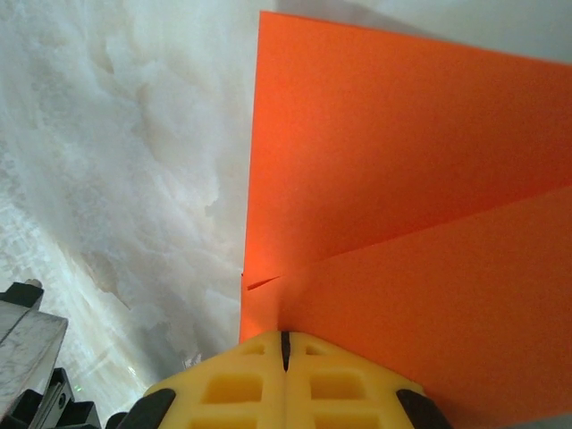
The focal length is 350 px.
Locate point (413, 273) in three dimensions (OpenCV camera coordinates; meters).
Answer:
(0.023, 0.010, 0.065)

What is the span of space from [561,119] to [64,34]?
137 millimetres

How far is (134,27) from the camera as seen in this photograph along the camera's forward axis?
8.9cm

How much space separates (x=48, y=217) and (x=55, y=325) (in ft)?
0.460

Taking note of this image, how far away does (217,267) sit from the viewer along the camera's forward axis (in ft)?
0.343

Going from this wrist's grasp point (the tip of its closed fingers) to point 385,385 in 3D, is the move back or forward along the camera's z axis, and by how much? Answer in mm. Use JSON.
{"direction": "back", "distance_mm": 29}

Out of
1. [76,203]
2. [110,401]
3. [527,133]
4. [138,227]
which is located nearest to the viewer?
[527,133]

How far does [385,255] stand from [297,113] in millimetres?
31

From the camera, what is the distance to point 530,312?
0.056m

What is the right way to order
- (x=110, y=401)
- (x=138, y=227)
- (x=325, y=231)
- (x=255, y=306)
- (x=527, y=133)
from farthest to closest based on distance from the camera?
(x=110, y=401), (x=138, y=227), (x=255, y=306), (x=325, y=231), (x=527, y=133)

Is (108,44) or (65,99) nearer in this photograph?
(108,44)

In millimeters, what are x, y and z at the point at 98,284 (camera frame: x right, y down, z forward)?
(-99, 35, 185)

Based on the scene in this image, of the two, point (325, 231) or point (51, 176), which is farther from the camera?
point (51, 176)

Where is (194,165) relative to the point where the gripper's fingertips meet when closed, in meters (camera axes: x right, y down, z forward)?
(-0.025, -0.049, 0.001)

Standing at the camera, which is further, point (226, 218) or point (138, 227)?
point (138, 227)

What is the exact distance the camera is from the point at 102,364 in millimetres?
246

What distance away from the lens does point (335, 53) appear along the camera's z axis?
0.057 meters

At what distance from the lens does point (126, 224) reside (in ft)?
0.446

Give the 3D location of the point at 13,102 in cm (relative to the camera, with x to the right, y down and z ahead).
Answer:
(-13.3, -5.7, 17.0)

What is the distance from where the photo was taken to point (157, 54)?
3.44 inches

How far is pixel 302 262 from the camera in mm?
79

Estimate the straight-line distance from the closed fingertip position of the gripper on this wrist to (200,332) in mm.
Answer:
47

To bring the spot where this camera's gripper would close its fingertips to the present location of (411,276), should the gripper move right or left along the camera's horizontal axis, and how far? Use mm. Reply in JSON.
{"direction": "right", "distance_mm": 23}

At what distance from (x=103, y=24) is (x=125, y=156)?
39 millimetres

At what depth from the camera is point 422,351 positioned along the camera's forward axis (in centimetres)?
6.8

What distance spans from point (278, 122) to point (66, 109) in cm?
10.8

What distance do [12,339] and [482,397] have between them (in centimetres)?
10.2
